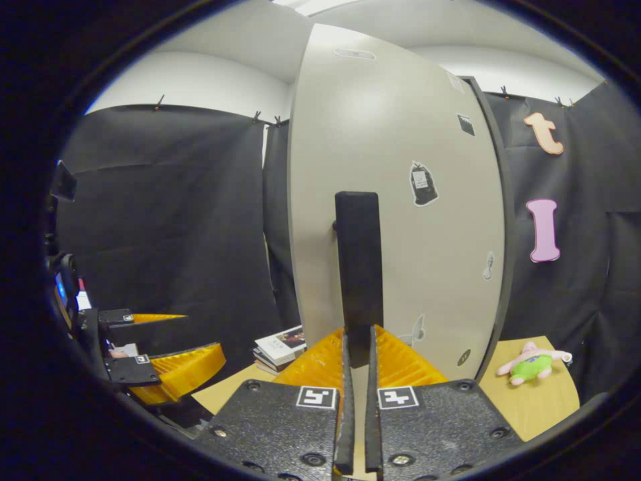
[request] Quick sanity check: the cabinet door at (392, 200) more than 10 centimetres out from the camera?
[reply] Yes.
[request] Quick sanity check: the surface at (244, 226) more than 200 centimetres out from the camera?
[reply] No.
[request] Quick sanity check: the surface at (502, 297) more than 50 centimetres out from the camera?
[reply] No.
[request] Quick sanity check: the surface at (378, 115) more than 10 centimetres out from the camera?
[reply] Yes.
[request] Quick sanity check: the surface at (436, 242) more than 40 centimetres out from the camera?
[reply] No.
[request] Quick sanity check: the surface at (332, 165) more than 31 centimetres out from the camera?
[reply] No.
